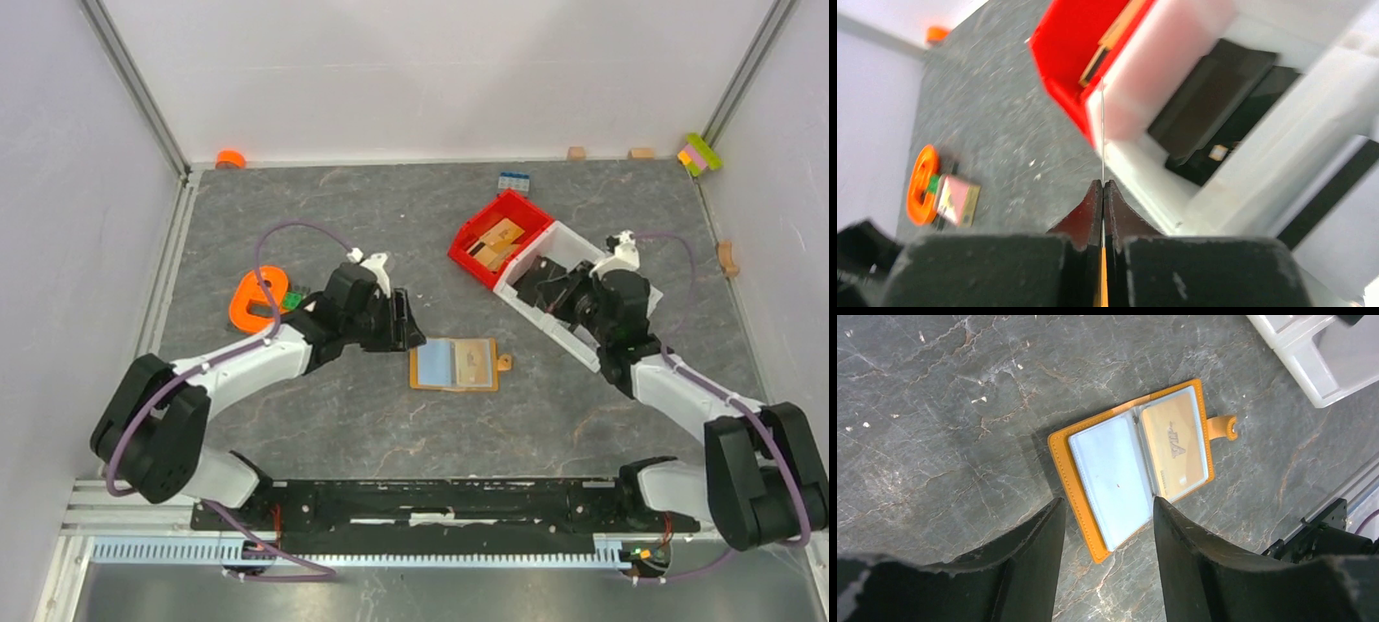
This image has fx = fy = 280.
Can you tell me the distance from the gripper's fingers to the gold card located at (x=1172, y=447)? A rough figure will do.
roughly 115 millimetres
